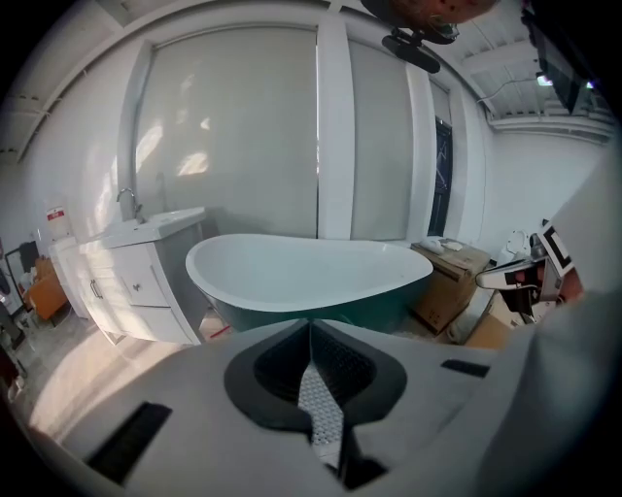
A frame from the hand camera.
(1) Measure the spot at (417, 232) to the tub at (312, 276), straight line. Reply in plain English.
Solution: 120.1 cm or so.
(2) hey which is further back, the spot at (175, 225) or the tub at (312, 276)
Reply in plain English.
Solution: It's the tub at (312, 276).
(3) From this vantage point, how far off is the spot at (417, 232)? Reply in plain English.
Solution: It's 132.9 cm away.
